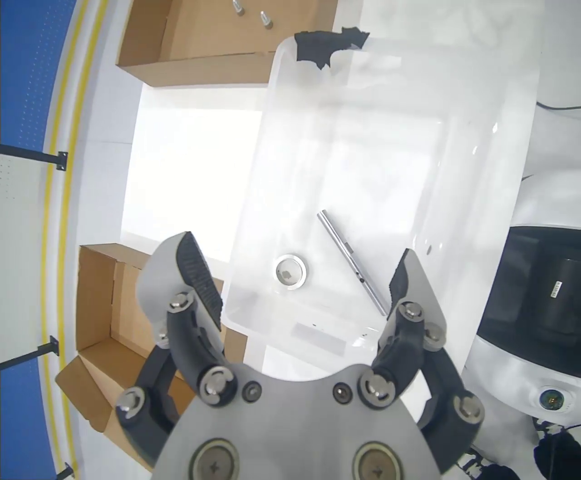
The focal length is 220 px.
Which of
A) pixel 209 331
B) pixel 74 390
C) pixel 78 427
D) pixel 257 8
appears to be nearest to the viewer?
pixel 209 331

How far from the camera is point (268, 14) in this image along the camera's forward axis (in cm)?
29.4

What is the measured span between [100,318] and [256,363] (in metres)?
0.349

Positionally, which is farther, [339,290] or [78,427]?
[78,427]

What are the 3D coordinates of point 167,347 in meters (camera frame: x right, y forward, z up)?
(-0.049, 0.085, -0.043)

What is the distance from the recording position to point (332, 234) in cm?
28.0

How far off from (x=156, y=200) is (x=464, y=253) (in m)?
0.460

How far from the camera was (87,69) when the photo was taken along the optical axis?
4.050ft

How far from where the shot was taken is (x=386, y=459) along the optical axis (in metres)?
0.045

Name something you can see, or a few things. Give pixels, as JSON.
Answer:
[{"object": "clear tray", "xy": [385, 135]}]

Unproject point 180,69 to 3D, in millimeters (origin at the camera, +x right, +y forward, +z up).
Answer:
(-166, 316, 260)

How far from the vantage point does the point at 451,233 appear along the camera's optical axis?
0.783ft

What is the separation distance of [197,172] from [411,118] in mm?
310

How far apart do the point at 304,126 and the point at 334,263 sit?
0.608 ft

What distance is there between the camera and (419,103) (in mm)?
240

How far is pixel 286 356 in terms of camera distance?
32.2cm

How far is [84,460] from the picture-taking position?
5.023 ft

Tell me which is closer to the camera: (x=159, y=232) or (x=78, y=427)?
(x=159, y=232)
